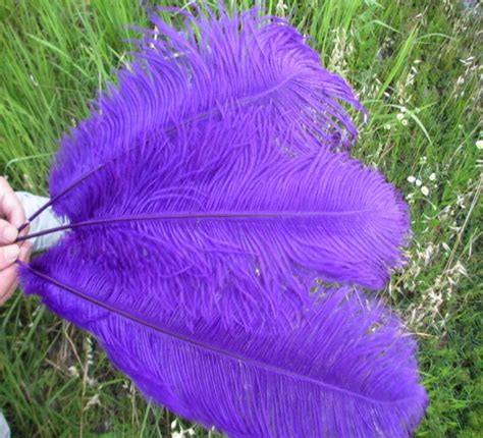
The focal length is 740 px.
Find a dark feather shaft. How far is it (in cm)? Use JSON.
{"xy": [200, 343], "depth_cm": 57.8}
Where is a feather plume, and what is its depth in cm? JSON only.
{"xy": [212, 91], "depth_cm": 60.1}
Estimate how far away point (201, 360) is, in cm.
57.7
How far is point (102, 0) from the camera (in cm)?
76.9
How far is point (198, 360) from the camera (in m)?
0.578
